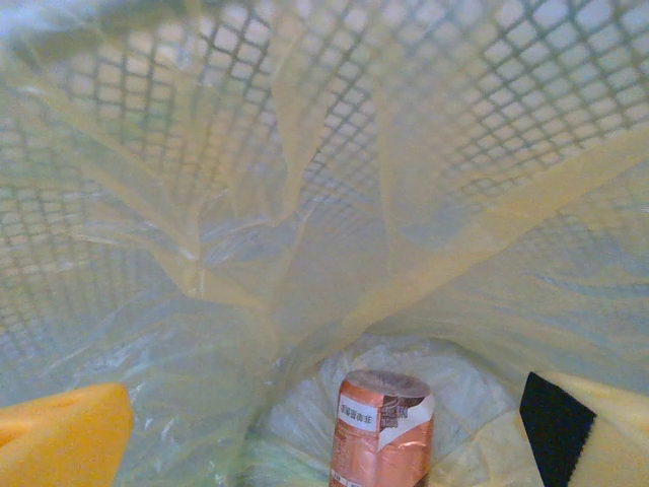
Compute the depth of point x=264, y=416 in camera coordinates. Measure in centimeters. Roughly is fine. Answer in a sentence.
The range from the camera to point x=264, y=416 is 28 centimeters.

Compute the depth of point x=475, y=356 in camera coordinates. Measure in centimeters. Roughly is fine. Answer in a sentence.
The range from the camera to point x=475, y=356 is 27 centimeters.

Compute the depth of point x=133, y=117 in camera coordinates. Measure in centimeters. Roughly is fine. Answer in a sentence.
The range from the camera to point x=133, y=117 is 6 centimeters.

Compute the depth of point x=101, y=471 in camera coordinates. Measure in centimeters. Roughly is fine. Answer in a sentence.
The range from the camera to point x=101, y=471 is 8 centimeters.

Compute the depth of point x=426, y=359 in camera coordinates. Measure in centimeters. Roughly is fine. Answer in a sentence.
The range from the camera to point x=426, y=359 is 28 centimeters.

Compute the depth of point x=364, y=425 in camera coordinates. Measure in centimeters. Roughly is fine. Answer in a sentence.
The range from the camera to point x=364, y=425 is 22 centimeters.

